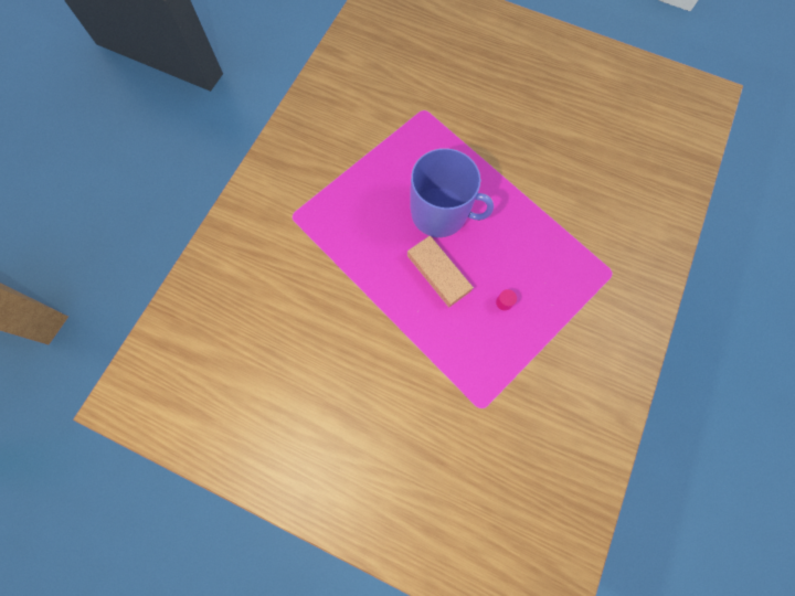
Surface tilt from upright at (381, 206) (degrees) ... 90
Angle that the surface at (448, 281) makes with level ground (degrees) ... 0
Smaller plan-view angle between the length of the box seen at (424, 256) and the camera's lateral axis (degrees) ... 53
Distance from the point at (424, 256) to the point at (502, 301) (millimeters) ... 129
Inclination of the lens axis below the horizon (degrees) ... 72
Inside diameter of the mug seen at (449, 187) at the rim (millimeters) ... 90
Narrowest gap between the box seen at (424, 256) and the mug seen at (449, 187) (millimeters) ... 7
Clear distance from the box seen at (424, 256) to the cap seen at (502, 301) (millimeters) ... 38
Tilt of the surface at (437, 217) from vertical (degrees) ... 1
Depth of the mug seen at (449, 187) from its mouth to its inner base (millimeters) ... 95
